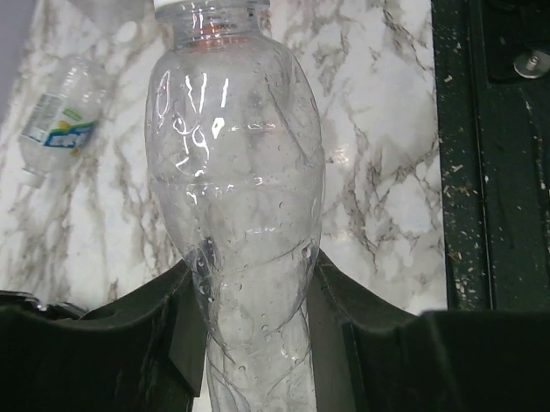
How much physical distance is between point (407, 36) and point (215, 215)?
0.38 m

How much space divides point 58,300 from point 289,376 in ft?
1.51

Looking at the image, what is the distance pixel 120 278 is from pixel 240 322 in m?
0.38

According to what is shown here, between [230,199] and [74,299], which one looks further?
[74,299]

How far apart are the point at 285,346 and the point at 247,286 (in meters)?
0.03

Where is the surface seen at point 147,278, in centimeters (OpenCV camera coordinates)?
(-15.5, 8.9, 41.5)

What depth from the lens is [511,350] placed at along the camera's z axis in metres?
0.03

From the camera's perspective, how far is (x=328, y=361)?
0.09 metres

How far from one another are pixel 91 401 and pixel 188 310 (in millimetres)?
45

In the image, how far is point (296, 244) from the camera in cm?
10.0

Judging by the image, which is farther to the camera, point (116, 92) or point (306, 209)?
point (116, 92)

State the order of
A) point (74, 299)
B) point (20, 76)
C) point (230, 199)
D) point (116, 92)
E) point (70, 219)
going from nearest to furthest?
point (230, 199)
point (74, 299)
point (70, 219)
point (116, 92)
point (20, 76)

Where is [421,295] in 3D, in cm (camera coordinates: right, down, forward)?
(13.2, 8.1, 30.6)

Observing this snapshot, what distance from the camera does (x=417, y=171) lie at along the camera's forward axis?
1.101 feet

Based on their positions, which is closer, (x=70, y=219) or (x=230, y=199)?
(x=230, y=199)

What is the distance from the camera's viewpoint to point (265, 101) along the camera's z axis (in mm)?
88

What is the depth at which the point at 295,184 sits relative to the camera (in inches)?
3.69

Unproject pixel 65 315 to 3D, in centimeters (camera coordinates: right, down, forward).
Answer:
(-24.9, 13.0, 40.2)

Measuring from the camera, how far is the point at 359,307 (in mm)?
80

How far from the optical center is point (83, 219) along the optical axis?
47.9cm

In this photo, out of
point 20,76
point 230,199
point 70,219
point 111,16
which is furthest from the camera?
point 20,76

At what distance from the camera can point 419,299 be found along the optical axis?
30.6 cm

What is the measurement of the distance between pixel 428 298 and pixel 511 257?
0.08 m
